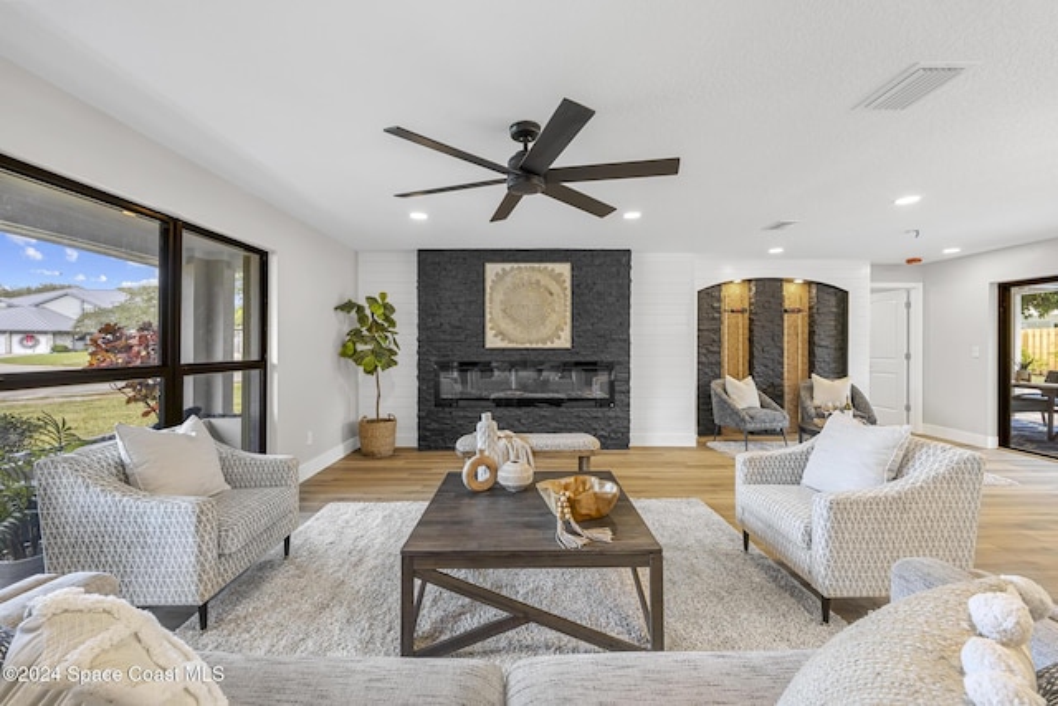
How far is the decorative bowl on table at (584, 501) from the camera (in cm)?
206.4
